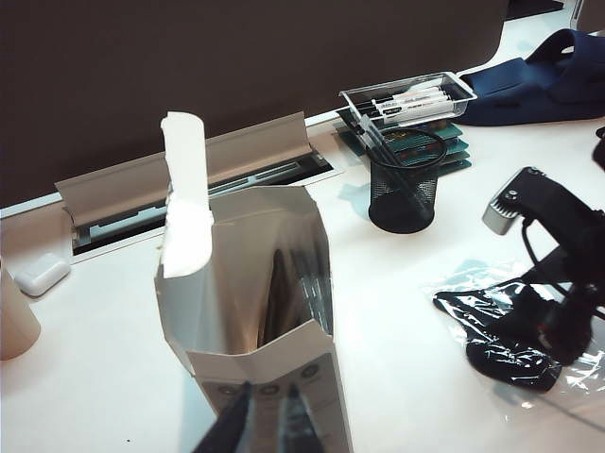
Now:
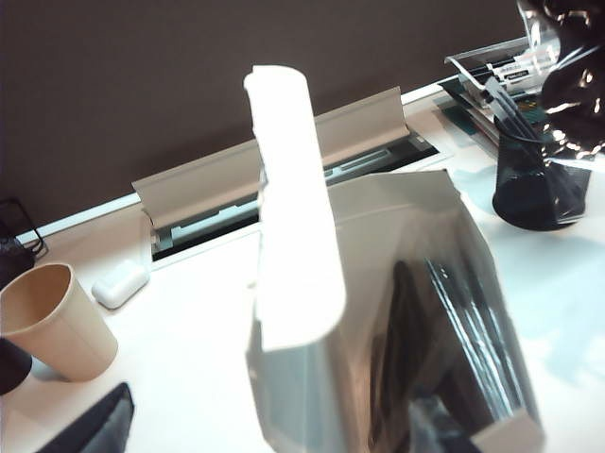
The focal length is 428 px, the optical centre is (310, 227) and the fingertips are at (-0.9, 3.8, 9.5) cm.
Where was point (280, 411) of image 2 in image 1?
[177, 320]
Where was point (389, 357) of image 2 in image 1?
[268, 315]
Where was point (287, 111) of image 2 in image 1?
[189, 147]
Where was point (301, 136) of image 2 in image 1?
[196, 164]
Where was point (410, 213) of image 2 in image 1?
[284, 215]
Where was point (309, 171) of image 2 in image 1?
[201, 186]
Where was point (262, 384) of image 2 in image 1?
[164, 297]
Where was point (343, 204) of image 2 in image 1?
[237, 206]
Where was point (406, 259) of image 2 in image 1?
[281, 247]
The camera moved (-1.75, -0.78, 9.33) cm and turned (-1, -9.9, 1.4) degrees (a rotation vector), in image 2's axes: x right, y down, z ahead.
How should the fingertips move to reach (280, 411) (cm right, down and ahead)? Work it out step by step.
Same point in image 1: (177, 320)
Lens distortion: small
With the camera's turn undone = (177, 320) rotated by (1, 9.9, -1.4) degrees = (257, 311)
Disparity in y = 311 - 411 = -100 px
Pixels from centre = 311 - 227 = 84 px
Depth = (focal length · move down - pixels from centre · move ahead) / disparity = (428 · (-0.78) - 84 · 9.33) / (-100) = (-333.84 - 783.72) / (-100) = -1117.56 / (-100) = 11.2 cm
Right of the camera = (x - centre x) · depth / focal length = (280 - 310) · 11.2 / 428 = -0.8 cm
Down from the camera = (y - centre y) · depth / focal length = (411 - 227) · 11.2 / 428 = 4.8 cm
From the fingertips = (right, down, depth) - fingertips = (-0.8, 4.8, 11.2) - (-0.9, 3.8, 9.5) = (0.1, 1.0, 1.7) cm
Would closing now pinch that exact spot? maybe
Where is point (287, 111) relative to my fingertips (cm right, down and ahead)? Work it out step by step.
Same point in image 1: (189, 147)
Lens distortion: small
With the camera's turn undone = (189, 147) rotated by (1, 9.9, -1.4) degrees = (264, 144)
Disparity in y = 144 - 111 = 33 px
Pixels from centre = 144 - 227 = -83 px
Depth = (focal length · move down - pixels from centre · move ahead) / disparity = (428 · (-0.78) - (-83) · 9.33) / 33 = (-333.84 - (-774.39)) / 33 = 440.55 / 33 = 13.3 cm
Right of the camera = (x - centre x) · depth / focal length = (287 - 310) · 13.3 / 428 = -0.7 cm
Down from the camera = (y - centre y) · depth / focal length = (111 - 227) · 13.3 / 428 = -3.6 cm
From the fingertips = (right, down, depth) - fingertips = (-0.7, -3.6, 13.3) - (-0.9, 3.8, 9.5) = (0.2, -7.4, 3.8) cm
Would closing now pinch that exact spot? no
